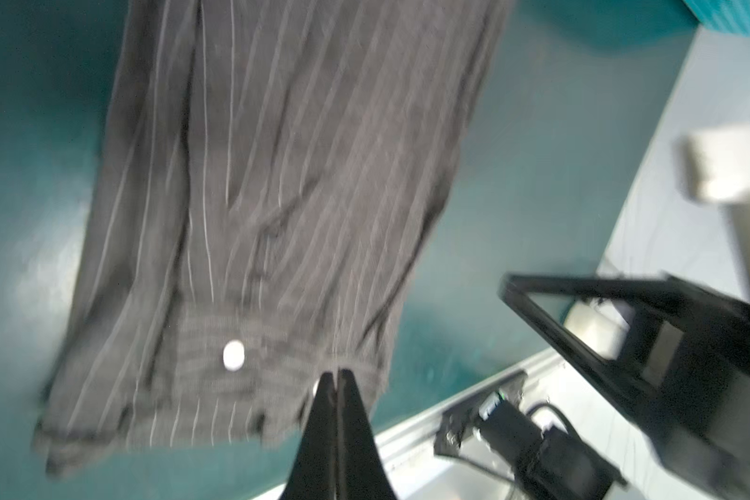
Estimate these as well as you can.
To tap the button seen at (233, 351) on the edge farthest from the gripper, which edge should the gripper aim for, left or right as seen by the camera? Left.
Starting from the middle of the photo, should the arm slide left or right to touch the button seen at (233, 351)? Left.
